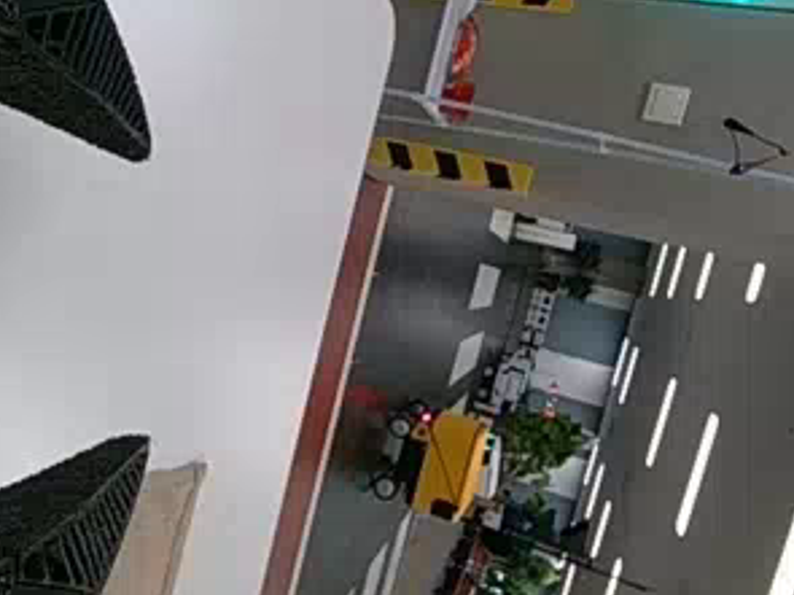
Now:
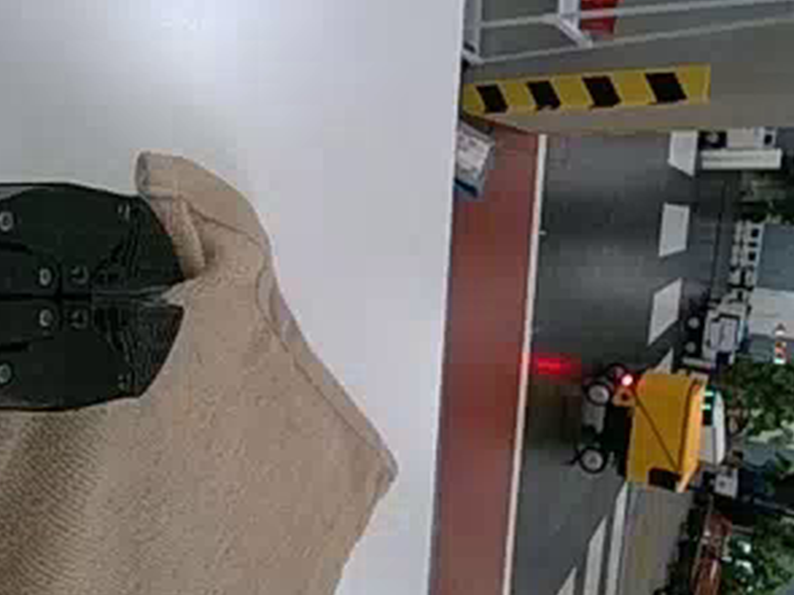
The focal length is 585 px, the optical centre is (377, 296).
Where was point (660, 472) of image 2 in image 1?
[441, 503]
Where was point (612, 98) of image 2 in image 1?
[454, 173]
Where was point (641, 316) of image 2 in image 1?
[446, 360]
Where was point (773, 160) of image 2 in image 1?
[569, 242]
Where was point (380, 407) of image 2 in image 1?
[262, 429]
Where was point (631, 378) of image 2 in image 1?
[429, 415]
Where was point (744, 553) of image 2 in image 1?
[497, 580]
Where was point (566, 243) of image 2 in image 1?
[394, 285]
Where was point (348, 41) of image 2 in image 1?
[297, 157]
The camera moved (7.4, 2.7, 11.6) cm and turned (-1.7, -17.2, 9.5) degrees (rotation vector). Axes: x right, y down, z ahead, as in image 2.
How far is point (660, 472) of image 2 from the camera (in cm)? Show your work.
In image 1: (441, 503)
Lens distortion: small
With the camera's turn undone = (441, 503) rotated by (1.7, 17.2, -9.5) degrees = (664, 472)
Parallax in x = 664 - 660 = 4 px, too small to triangulate
Depth: about 391.5 cm
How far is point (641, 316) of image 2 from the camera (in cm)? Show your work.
In image 1: (446, 360)
Lens distortion: small
With the camera's turn undone = (446, 360) rotated by (1.7, 17.2, -9.5) degrees = (645, 319)
Parallax in x = 645 - 641 = 4 px, too small to triangulate
Depth: about 572.0 cm
